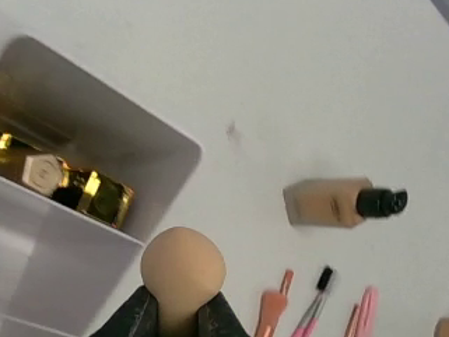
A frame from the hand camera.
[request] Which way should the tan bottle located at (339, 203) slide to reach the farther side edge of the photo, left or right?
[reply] left
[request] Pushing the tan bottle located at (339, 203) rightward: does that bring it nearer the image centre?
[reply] no
